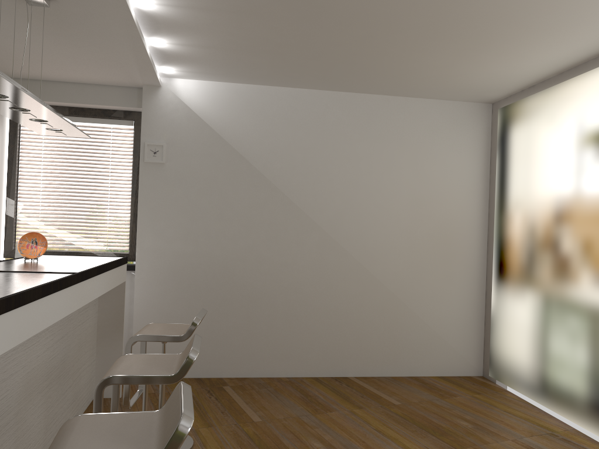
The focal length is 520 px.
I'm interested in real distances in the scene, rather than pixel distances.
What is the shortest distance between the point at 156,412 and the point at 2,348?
573 millimetres

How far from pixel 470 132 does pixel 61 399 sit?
4.27m

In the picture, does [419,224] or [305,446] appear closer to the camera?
[305,446]

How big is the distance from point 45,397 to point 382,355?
3.11 m

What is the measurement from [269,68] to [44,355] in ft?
9.12

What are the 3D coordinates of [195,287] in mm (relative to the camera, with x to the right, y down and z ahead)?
(-959, 581, 4793)

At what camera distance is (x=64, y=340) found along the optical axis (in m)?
3.26

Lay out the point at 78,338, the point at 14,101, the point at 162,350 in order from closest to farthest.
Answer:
the point at 14,101, the point at 162,350, the point at 78,338

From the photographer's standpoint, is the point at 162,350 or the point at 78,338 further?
the point at 78,338

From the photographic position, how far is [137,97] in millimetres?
4826

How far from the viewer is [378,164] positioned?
5.06 m

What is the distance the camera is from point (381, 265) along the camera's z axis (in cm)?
507

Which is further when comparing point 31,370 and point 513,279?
point 513,279

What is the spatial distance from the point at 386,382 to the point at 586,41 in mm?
3253

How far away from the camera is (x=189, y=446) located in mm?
3277

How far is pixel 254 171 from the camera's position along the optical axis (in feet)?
16.0

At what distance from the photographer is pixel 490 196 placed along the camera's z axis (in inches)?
205

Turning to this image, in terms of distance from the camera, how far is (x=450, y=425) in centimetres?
383

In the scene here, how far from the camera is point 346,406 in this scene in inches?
164

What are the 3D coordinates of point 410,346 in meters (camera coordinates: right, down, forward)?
(1.09, 1.20, 5.11)

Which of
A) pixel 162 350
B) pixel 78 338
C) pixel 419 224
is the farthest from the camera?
pixel 419 224

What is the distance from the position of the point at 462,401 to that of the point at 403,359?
809 millimetres

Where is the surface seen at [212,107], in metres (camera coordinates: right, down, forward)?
(-0.81, -1.09, 4.82)
